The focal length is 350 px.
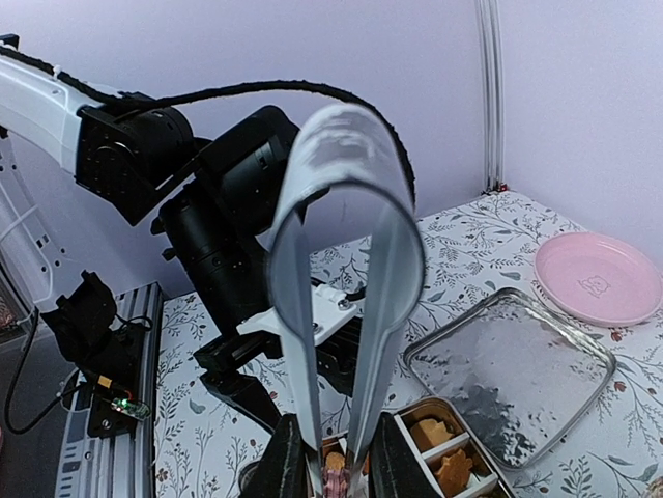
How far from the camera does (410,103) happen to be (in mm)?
598

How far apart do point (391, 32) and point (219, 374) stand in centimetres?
57.4

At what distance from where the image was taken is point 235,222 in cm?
22.0

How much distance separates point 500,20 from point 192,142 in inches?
24.95

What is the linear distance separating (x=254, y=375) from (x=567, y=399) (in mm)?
342

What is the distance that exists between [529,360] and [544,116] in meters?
0.455

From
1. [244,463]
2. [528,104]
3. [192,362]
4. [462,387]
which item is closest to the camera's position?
[244,463]

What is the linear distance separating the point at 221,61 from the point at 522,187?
0.617m

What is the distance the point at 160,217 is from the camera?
0.774 ft

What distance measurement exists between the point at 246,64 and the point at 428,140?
0.365 m

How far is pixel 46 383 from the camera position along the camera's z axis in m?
0.390

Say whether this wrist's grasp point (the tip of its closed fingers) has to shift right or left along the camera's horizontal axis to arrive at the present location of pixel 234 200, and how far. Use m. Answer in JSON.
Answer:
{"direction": "left", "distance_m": 0.062}

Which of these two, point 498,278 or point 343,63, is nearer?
point 498,278

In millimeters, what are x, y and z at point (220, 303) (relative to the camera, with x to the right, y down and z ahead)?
(-77, 39, 233)

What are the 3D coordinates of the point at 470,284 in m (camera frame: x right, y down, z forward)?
(0.188, 0.052, 0.454)

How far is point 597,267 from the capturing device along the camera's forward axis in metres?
0.414

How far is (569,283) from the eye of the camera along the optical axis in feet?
1.322

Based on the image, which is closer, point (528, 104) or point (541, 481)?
point (541, 481)

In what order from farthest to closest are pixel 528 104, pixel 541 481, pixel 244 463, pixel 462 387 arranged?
pixel 528 104, pixel 462 387, pixel 244 463, pixel 541 481

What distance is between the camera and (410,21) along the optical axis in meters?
0.524

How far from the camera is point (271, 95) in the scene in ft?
1.697

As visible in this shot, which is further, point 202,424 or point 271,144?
point 202,424

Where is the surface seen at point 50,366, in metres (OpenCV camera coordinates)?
(-0.455, 0.194, 0.420)

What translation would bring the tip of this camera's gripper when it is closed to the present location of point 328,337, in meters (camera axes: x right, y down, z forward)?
(-0.003, -0.005, 0.088)

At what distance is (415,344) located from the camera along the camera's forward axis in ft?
1.243

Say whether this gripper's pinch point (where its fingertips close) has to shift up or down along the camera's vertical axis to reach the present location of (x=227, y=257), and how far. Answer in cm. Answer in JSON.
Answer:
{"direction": "up", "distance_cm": 4.5}

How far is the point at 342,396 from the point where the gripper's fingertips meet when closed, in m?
0.271
